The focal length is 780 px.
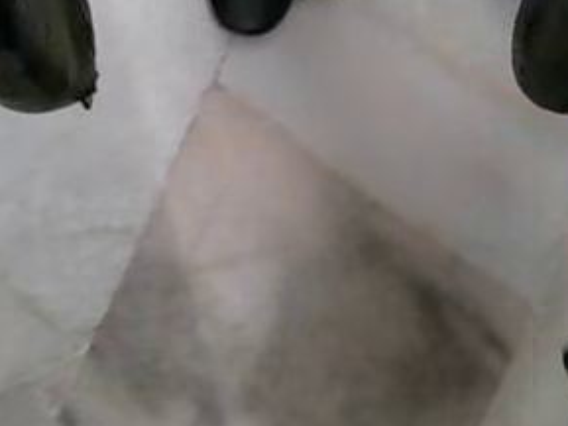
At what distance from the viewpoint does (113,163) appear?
592 mm

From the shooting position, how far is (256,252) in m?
0.602

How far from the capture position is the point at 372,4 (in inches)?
23.11

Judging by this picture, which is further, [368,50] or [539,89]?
[368,50]

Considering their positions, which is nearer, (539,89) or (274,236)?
(539,89)

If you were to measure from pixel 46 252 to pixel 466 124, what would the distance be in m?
0.330

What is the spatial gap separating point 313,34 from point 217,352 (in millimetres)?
250

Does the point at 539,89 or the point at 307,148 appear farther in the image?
the point at 307,148

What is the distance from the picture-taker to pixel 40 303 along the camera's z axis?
1.966 ft

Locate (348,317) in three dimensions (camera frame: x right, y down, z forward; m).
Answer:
(0.049, 0.078, 0.610)

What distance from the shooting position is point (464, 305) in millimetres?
612

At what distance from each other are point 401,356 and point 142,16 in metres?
0.322

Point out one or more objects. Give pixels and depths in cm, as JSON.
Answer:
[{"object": "marble floor", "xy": [301, 328], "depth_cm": 60.9}]

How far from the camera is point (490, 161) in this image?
602 millimetres

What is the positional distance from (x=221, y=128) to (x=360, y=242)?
5.33 inches

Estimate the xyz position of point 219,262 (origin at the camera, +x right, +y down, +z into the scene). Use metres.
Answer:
(-0.049, 0.036, 0.602)

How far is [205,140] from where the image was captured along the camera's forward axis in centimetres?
59.2

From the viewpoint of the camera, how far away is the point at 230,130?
0.592m
